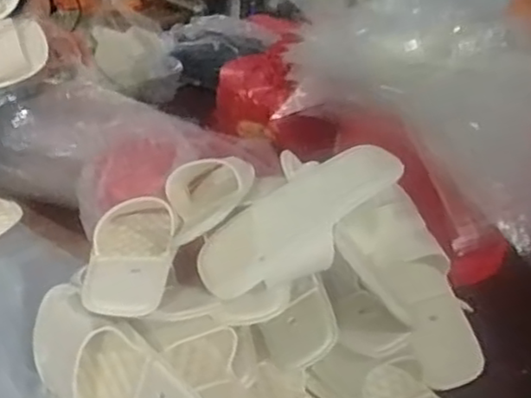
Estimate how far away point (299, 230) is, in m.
0.69
